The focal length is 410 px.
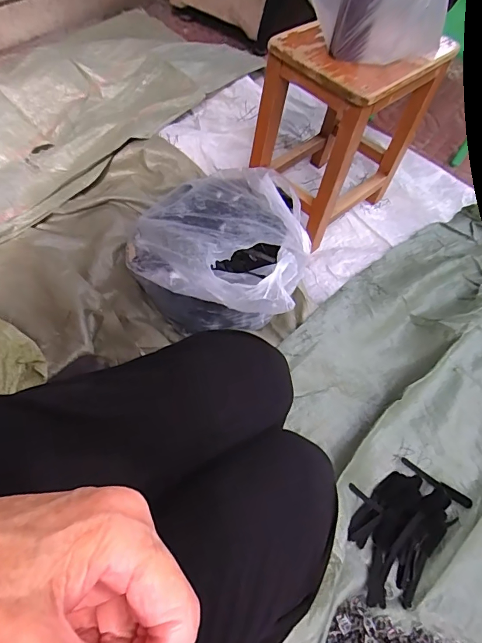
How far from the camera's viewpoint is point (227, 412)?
0.366 m

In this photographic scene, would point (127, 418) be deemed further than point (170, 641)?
Yes

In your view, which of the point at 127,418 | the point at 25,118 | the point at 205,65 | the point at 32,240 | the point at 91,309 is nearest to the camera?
the point at 127,418

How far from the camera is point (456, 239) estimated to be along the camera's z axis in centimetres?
100.2

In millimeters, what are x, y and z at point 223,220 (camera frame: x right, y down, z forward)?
(-33, -192, 789)

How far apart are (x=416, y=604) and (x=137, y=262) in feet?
2.323

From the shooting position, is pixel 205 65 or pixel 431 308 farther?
pixel 205 65

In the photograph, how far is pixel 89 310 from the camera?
2.593ft

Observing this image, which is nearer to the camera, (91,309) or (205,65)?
(91,309)

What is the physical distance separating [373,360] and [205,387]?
53.3cm

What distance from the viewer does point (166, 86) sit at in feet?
3.509

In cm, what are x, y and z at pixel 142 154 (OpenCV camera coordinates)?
(-23.8, -40.3, 100.1)

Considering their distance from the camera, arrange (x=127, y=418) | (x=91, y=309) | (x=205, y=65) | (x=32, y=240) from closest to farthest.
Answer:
(x=127, y=418), (x=91, y=309), (x=32, y=240), (x=205, y=65)

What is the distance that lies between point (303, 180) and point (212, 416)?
886 mm

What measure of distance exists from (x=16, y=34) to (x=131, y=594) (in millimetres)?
1527

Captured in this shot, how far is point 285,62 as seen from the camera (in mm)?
763

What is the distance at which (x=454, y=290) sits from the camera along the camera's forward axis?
927 mm

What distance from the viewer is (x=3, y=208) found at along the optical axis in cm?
87.3

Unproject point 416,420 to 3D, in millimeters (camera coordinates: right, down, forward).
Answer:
(322, 181, 757)

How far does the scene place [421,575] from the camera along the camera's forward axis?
0.625m

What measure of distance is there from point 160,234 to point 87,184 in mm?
346

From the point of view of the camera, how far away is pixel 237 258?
81.3 centimetres

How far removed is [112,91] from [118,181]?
251 mm
